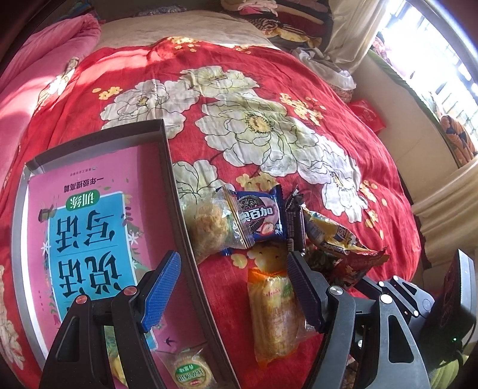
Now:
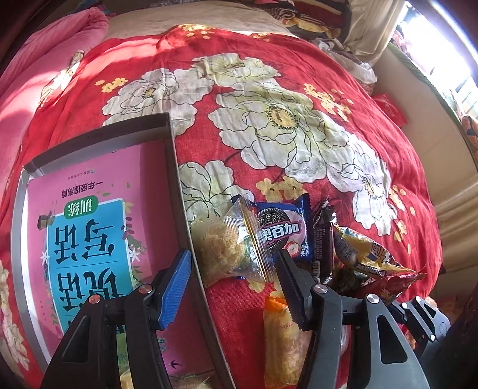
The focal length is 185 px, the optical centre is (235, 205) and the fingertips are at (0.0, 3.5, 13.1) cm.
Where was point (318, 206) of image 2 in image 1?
[290, 195]
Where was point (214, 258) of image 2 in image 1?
[203, 232]
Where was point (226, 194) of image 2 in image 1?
[211, 186]
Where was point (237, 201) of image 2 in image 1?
[221, 189]
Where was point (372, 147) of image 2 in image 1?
[341, 146]
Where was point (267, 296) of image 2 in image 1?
[250, 269]
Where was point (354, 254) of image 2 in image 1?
[321, 234]
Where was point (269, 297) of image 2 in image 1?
[251, 270]
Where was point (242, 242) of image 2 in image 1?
[225, 217]
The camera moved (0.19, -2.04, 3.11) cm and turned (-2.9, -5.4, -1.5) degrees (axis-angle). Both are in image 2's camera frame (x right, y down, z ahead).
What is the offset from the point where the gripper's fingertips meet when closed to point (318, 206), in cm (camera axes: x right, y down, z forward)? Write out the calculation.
Match in image 1: (290, 195)
Lens distortion: small
With the camera's turn undone = (290, 195) rotated by (2.9, 5.4, 1.5) degrees = (310, 187)
Parallax in y = 187 - 206 = -19 px
Pixels from centre = 187 - 205 = -18 px
Depth = (focal length · move down - pixels from centre · move ahead) / parallax = (185 · (-2.04) - (-18) · 3.11) / (-19) = (-377.4 - (-55.98)) / (-19) = -321.42 / (-19) = 16.9 cm
Right of the camera ≈ 8.2 cm
Down from the camera ≈ 0.1 cm
From the fingertips = (right, down, depth) - fingertips = (8.2, 0.1, 16.9) - (0.0, 3.5, 13.1) = (8.2, -3.4, 3.8) cm
Between the fingers? no
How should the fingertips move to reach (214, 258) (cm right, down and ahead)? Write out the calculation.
Match in image 1: (203, 232)
Lens distortion: small
With the camera's turn undone = (203, 232) rotated by (2.9, 5.4, 1.5) degrees = (220, 222)
Parallax in y = 222 - 258 = -36 px
Pixels from centre = 222 - 205 = 17 px
Depth = (focal length · move down - pixels from centre · move ahead) / parallax = (185 · (-2.04) - 17 · 3.11) / (-36) = (-377.4 - 52.87) / (-36) = -430.27 / (-36) = 12.0 cm
Right of the camera = (x - centre x) · depth / focal length = (214 - 235) · 12.0 / 185 = -1.4 cm
Down from the camera = (y - centre y) · depth / focal length = (258 - 205) · 12.0 / 185 = 3.4 cm
From the fingertips = (right, down, depth) - fingertips = (-1.4, 3.4, 12.0) - (0.0, 3.5, 13.1) = (-1.4, -0.1, -1.1) cm
Between the fingers? yes
